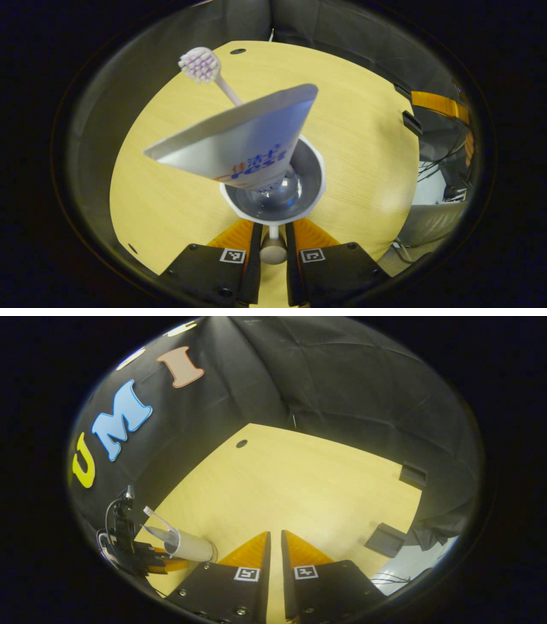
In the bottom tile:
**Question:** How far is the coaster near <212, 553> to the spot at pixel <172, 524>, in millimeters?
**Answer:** 265 millimeters

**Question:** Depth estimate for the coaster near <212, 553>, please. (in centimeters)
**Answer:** 26.3 centimeters

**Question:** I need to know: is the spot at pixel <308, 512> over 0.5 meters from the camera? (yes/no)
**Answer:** no

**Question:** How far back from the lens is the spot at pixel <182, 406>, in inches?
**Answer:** 16.6 inches

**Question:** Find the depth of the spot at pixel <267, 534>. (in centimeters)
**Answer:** 12.9 centimeters

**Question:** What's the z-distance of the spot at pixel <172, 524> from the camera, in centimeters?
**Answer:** 38.9 centimeters

